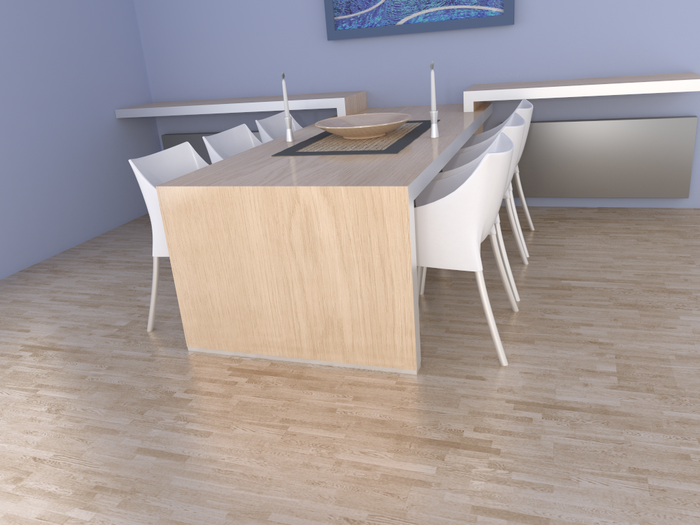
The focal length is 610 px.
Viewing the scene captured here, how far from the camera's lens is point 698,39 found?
3563 millimetres

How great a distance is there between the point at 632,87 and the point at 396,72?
154 cm

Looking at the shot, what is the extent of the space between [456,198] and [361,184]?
344 mm

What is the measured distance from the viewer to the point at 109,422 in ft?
6.98

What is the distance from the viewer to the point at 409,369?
2.26m

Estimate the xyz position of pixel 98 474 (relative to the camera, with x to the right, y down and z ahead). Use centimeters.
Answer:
(-77, 65, 186)

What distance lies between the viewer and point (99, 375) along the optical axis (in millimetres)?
2449

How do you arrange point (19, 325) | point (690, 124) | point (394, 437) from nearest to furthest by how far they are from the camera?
point (394, 437) → point (19, 325) → point (690, 124)

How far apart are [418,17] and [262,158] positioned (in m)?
1.88

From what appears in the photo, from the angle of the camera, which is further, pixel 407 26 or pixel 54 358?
pixel 407 26

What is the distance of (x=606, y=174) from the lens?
3913mm

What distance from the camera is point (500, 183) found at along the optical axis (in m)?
2.19

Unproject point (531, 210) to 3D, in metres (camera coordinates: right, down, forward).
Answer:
(1.23, -0.35, 4.12)

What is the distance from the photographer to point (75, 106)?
13.7 ft

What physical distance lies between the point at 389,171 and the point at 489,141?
1003mm

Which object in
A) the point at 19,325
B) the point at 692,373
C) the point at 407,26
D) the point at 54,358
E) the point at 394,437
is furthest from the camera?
the point at 407,26

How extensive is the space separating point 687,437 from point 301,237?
1393 millimetres

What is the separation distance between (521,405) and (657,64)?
2688 millimetres

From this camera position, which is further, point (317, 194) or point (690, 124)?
point (690, 124)

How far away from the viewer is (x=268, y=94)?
15.0 ft

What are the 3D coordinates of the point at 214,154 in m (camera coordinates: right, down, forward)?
(-0.68, -0.54, 3.06)

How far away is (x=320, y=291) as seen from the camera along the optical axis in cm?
227

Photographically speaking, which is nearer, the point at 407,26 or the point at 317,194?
the point at 317,194
